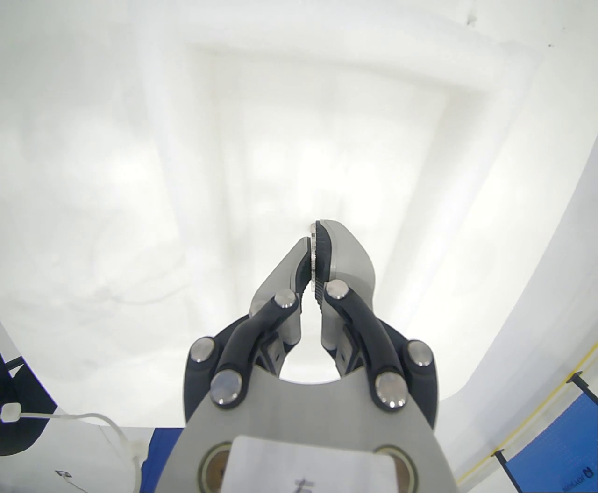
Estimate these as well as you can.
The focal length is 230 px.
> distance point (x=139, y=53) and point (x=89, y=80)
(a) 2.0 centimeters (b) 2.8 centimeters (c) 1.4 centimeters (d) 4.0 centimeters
d
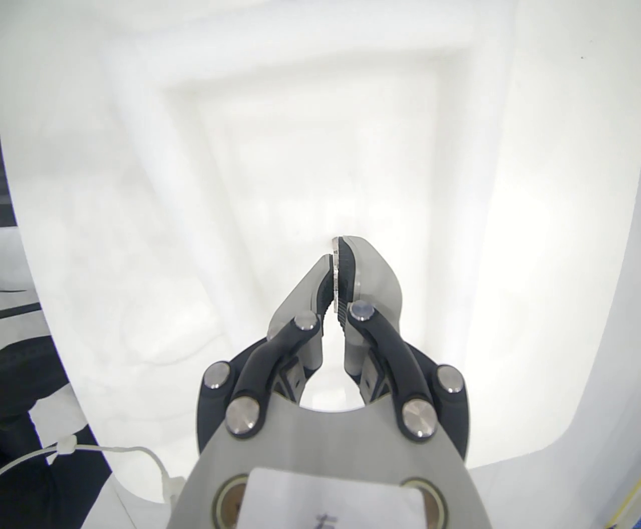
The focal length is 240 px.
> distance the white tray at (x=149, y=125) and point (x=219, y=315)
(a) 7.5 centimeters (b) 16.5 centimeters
b
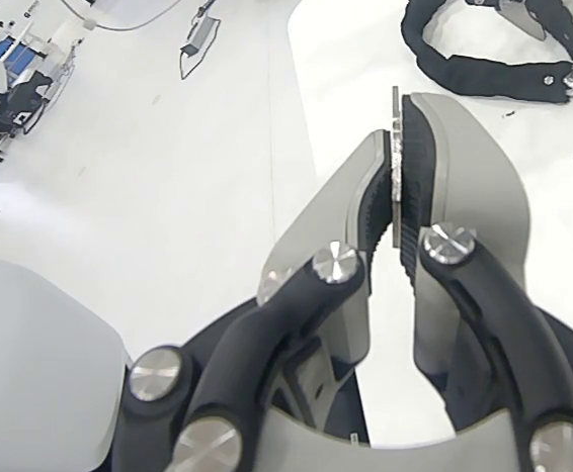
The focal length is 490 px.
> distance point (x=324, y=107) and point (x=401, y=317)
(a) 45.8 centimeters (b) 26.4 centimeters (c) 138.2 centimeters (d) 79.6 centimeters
b
